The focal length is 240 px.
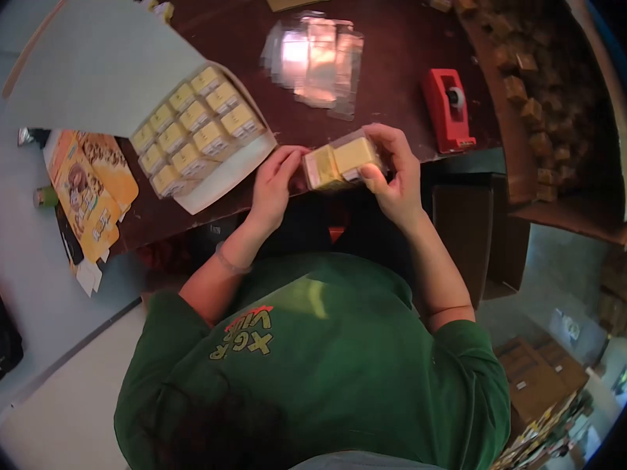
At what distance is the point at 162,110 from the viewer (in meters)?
0.314

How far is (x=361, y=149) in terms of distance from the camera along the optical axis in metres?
0.257

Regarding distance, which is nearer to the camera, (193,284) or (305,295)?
(305,295)

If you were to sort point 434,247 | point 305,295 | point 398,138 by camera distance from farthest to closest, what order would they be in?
point 434,247 → point 305,295 → point 398,138

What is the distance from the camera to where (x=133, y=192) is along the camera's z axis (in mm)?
427

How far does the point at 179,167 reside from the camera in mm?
337

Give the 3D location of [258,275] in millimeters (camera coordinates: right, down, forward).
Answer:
(-91, 69, 392)

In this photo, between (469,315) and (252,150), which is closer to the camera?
(469,315)

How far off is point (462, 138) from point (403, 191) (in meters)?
0.195

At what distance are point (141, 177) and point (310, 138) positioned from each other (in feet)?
1.244

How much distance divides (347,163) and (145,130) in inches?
13.94

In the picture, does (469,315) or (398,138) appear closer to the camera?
(398,138)

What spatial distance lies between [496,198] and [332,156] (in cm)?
62.8

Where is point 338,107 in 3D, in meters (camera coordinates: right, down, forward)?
(0.047, -0.224, 0.381)

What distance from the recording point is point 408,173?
25.7cm

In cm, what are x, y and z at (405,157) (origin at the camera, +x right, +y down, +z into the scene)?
(10.5, -8.7, 25.0)

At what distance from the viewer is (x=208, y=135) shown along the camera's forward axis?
12.79 inches

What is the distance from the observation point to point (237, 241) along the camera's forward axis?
0.338 meters

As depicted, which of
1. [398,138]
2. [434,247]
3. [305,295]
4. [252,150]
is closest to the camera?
[398,138]

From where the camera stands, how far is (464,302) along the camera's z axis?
0.349 m

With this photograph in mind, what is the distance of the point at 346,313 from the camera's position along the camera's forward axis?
264 mm

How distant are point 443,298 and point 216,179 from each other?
1.499 feet

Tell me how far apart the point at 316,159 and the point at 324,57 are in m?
0.245
